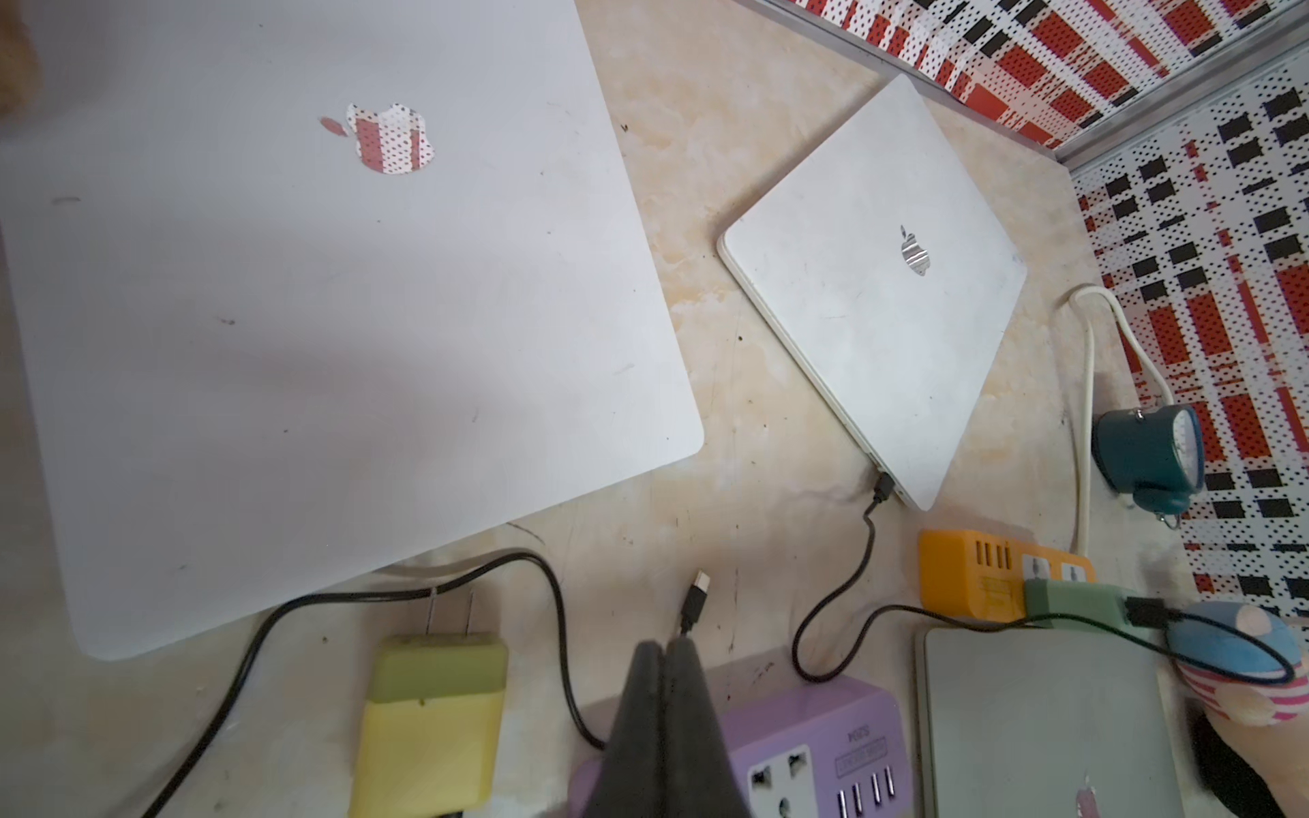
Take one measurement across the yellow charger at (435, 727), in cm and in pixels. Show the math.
Actual size ~ 4.2 cm
Opposite edges: (362, 717), (499, 736)
Size in the image = sqrt((499 - 362)**2 + (736 - 717)**2) = 138 px
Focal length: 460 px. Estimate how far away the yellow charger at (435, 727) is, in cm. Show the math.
Depth = focal length * actual size / size in the image = 460 * 4.2 / 138 = 14.0 cm
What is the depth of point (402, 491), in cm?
16.3
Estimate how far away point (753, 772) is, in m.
0.183
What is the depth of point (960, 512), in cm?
33.5
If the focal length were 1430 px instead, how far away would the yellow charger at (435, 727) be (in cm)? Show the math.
Depth = focal length * actual size / size in the image = 1430 * 4.2 / 138 = 43.5 cm
